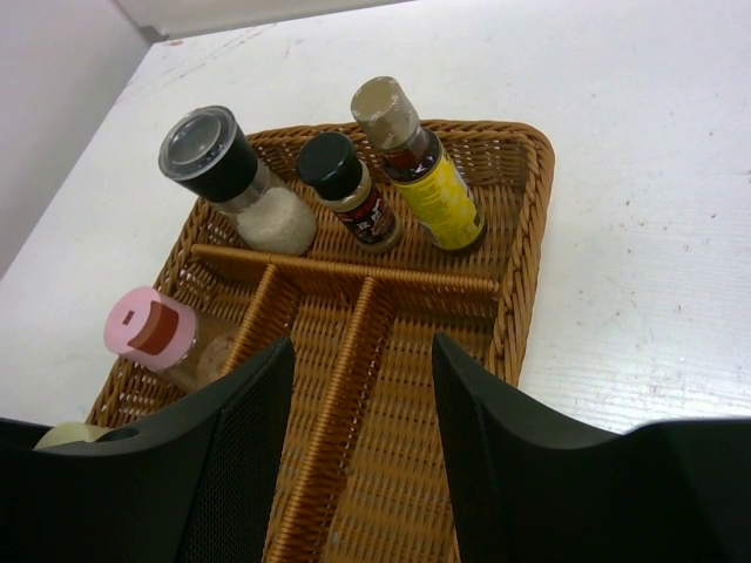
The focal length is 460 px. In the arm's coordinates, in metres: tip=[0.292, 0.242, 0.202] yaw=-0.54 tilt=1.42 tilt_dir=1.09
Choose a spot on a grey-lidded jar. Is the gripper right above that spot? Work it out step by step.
Grey-lidded jar: at (223, 165)
Going straight down, the gripper lands at: (473, 449)
Offset right in the image ≈ -0.118 m
Offset up in the image ≈ 0.165 m
Image right, in the arm's axes = (cos(yaw), sin(yaw)) = (cos(-0.54), sin(-0.54)) = (0.858, -0.514)
Image up, in the arm's axes = (-sin(yaw), cos(yaw)) = (0.514, 0.858)
Move = offset right × image right + offset up × image up = -0.118 × (0.858, -0.514) + 0.165 × (0.514, 0.858) = (-0.016, 0.202) m
Target = tip + move = (0.292, 0.242) + (-0.016, 0.202) = (0.276, 0.444) m
Length of the move = √((-0.016)² + 0.202²) = 0.203 m
Lined up (within 0.02 m)? 0.203 ≥ 0.02, so no
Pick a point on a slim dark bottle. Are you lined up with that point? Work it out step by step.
Slim dark bottle: at (346, 188)
Going straight down, the gripper lands at: (473, 449)
Offset right in the image ≈ -0.046 m
Offset up in the image ≈ 0.150 m
Image right, in the arm's axes = (cos(yaw), sin(yaw)) = (cos(-0.54), sin(-0.54)) = (0.858, -0.514)
Image up, in the arm's axes = (-sin(yaw), cos(yaw)) = (0.514, 0.858)
Move = offset right × image right + offset up × image up = -0.046 × (0.858, -0.514) + 0.150 × (0.514, 0.858) = (0.038, 0.152) m
Target = tip + move = (0.292, 0.242) + (0.038, 0.152) = (0.330, 0.394) m
Length of the move = √(0.038² + 0.152²) = 0.157 m
Lined up (within 0.02 m)? 0.157 ≥ 0.02, so no
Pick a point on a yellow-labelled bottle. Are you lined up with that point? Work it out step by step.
Yellow-labelled bottle: at (417, 165)
Going straight down, the gripper lands at: (473, 449)
Offset right in the image ≈ 0.007 m (as if seen from straight overhead; perspective puts the point's pixel left of the landing spot)
Offset up in the image ≈ 0.132 m
Image right, in the arm's axes = (cos(yaw), sin(yaw)) = (cos(-0.54), sin(-0.54)) = (0.858, -0.514)
Image up, in the arm's axes = (-sin(yaw), cos(yaw)) = (0.514, 0.858)
Move = offset right × image right + offset up × image up = 0.007 × (0.858, -0.514) + 0.132 × (0.514, 0.858) = (0.074, 0.110) m
Target = tip + move = (0.292, 0.242) + (0.074, 0.110) = (0.366, 0.352) m
Length of the move = √(0.074² + 0.110²) = 0.133 m
Lined up (within 0.02 m)? 0.133 ≥ 0.02, so no
